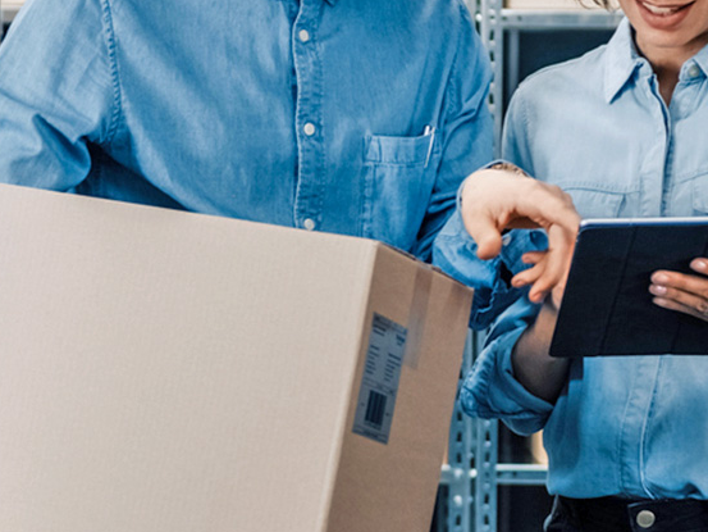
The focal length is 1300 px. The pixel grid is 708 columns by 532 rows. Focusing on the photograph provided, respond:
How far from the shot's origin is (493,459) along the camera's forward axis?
2.20m

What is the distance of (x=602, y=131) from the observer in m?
1.34

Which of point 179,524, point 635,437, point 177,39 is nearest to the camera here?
point 179,524

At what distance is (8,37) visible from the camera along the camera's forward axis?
1.05 m

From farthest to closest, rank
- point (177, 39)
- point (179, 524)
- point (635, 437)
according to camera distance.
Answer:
1. point (635, 437)
2. point (177, 39)
3. point (179, 524)

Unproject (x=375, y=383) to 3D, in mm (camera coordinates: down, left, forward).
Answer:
(79, -14, 876)

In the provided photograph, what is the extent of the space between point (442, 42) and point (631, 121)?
0.26 m

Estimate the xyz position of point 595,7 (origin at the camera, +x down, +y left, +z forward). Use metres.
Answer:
(-0.44, -0.41, 2.21)

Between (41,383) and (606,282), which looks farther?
(606,282)

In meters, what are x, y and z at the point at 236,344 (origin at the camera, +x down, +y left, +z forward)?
(0.05, 0.08, 0.85)

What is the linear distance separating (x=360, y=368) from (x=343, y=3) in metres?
0.40

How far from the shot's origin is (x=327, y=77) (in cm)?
109

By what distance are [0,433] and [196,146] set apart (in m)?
0.30

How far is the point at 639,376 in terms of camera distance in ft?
4.22

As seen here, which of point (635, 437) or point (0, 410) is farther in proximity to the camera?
point (635, 437)

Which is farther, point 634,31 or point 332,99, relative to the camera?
point 634,31

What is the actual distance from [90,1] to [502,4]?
4.12ft

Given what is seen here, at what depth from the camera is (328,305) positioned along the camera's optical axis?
0.85 m

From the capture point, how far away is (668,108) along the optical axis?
1.33 m

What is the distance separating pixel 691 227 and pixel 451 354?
26cm

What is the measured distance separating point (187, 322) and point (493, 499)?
4.73ft

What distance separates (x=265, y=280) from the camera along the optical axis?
0.85m

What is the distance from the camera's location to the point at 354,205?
1.09 m
